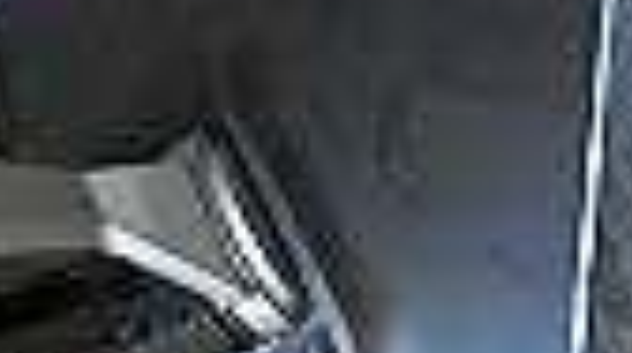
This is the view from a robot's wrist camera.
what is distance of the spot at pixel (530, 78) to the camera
It's about 0.40 m away.
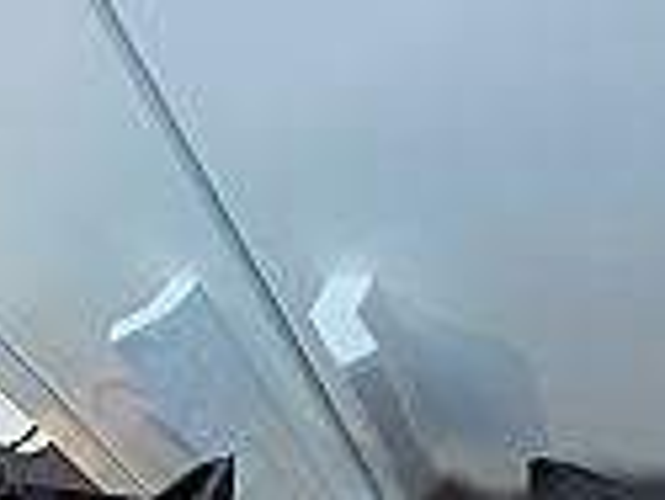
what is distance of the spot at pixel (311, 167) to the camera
It's about 0.11 m away.
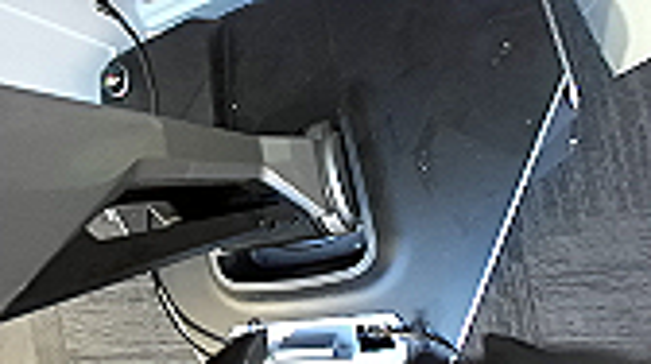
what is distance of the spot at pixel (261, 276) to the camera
It's about 0.45 m away.
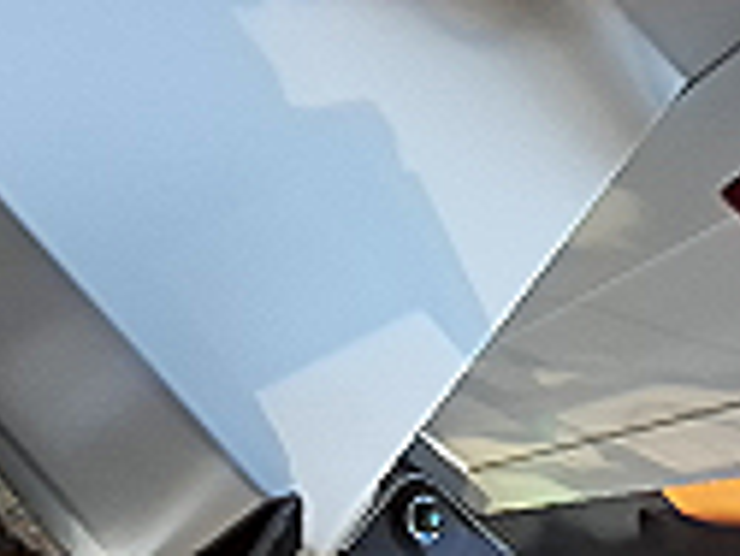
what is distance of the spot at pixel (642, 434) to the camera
It's about 0.61 m away.
